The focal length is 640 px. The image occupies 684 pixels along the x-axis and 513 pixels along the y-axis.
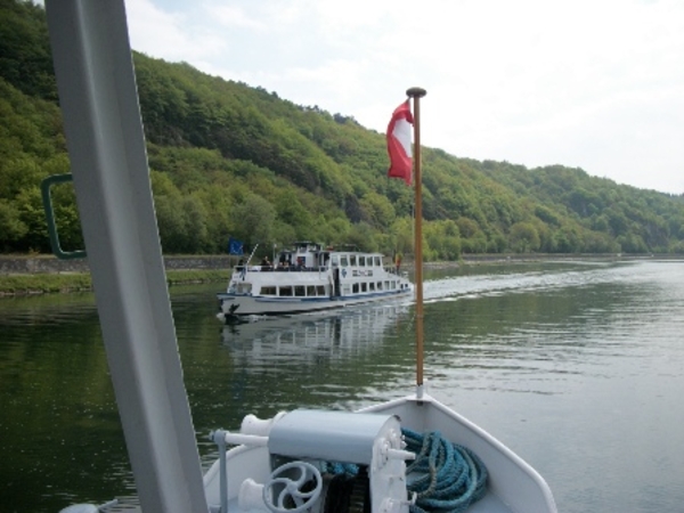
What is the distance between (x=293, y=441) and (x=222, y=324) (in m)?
24.2

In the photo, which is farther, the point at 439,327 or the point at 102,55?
the point at 439,327

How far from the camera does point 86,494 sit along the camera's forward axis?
29.2 ft

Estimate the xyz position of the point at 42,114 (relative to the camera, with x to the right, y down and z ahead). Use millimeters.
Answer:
(-22986, -10902, 49375)

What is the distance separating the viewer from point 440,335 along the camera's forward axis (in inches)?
1007

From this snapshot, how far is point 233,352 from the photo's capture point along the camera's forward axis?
2109 centimetres

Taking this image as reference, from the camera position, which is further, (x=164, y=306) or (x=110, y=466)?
(x=110, y=466)

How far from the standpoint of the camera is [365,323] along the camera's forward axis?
29.6 metres

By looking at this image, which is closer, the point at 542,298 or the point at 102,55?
the point at 102,55

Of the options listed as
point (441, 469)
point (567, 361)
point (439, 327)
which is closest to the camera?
point (441, 469)

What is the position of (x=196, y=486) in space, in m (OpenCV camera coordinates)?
(-0.44, 0.69, 1.94)

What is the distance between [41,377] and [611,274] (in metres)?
68.7

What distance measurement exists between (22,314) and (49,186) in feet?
103

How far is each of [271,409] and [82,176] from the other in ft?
42.1

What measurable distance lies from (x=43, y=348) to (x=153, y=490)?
2158cm

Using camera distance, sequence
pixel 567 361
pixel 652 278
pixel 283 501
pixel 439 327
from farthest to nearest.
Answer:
pixel 652 278 > pixel 439 327 > pixel 567 361 > pixel 283 501

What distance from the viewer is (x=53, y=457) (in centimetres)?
1040

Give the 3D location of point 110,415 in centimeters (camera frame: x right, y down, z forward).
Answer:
(-477, 327, 1322)

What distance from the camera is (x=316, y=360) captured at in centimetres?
2014

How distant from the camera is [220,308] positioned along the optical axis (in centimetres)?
2848

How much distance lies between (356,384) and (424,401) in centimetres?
1001

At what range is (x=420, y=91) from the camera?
281 inches

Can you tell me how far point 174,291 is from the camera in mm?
44531
